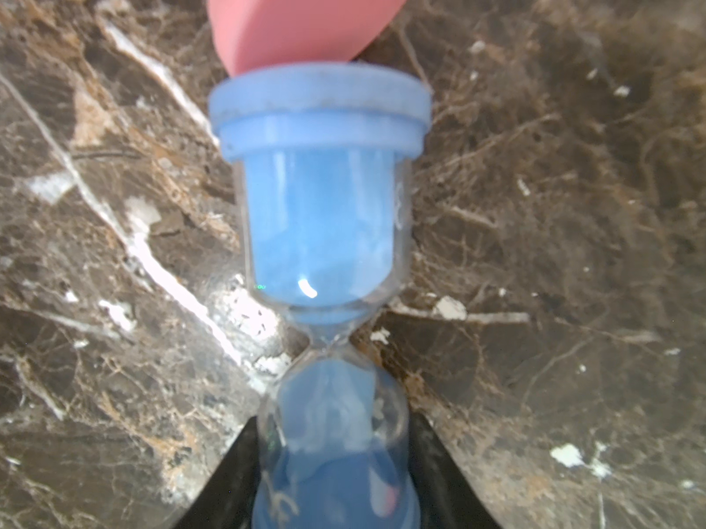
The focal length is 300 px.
The surface at (208, 395) is more remote from the camera than the surface at (387, 53) by 0.020 metres.
The distance from the camera to the surface at (207, 19) is 0.077 metres.
From where the picture was taken, the surface at (680, 68) is about 0.081 metres away.
The distance from the camera to the surface at (414, 381) is 0.099 metres.
The picture puts the surface at (212, 72) at a depth of 0.080 metres.
